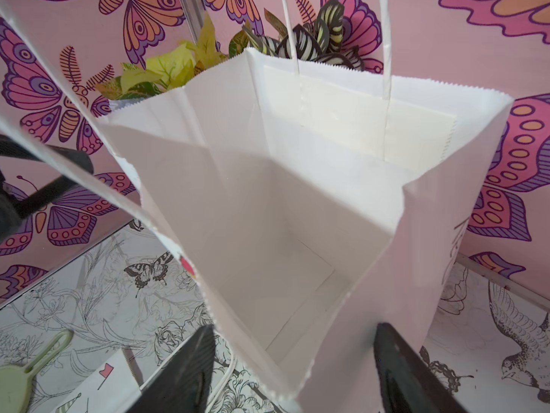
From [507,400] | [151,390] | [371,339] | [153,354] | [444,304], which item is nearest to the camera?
[151,390]

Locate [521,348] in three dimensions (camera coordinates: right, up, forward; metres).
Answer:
(0.264, -0.141, 0.260)

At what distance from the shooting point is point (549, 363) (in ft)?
0.81

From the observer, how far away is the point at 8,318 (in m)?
0.44

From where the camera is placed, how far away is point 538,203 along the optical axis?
0.25 metres

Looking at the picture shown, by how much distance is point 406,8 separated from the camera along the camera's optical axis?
253 millimetres

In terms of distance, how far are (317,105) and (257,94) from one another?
6.4cm

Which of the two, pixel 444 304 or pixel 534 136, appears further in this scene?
pixel 444 304

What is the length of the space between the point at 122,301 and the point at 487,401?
18.58 inches

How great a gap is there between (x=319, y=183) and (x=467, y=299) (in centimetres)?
24.1

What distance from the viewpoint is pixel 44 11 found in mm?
396

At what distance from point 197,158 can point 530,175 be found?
334mm

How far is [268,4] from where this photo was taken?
379 millimetres

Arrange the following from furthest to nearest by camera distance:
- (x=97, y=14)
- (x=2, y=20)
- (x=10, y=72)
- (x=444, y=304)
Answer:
(x=97, y=14) > (x=10, y=72) > (x=2, y=20) > (x=444, y=304)

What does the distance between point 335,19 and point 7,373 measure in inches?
22.96

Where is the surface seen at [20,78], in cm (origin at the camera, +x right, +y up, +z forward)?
(-38.8, 18.3, 41.2)

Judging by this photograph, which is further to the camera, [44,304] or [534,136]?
[44,304]

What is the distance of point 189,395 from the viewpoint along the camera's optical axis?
0.08m

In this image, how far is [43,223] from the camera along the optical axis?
1.686 ft

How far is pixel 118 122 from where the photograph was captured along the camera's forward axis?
0.17 meters

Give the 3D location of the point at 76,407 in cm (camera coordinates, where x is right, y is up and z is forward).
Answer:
(-22.9, -21.7, 32.6)

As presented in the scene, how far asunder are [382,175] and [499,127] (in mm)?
80

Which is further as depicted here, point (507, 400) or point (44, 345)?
point (44, 345)
